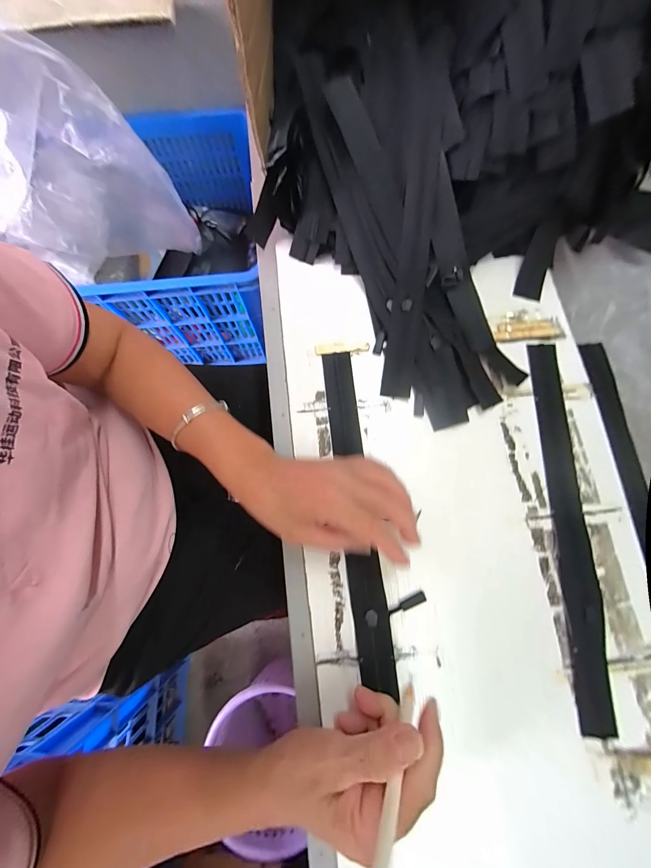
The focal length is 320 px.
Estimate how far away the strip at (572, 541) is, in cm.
30.9
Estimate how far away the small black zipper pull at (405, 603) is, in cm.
28.6
